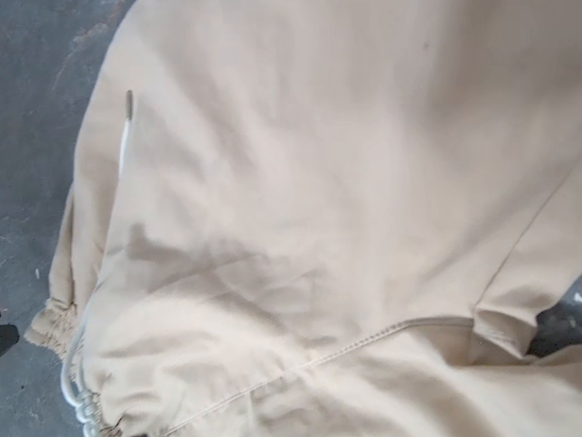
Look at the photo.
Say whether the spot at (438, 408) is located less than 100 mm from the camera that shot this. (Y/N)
N.
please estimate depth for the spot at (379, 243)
That's 201 mm.
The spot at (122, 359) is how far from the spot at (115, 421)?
Best guess: 62 mm.
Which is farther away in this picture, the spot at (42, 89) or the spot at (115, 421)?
The spot at (42, 89) is deeper.
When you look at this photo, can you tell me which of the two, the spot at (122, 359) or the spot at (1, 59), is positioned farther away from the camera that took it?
I'd go with the spot at (1, 59).
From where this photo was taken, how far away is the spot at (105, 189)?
It's about 341 mm away.
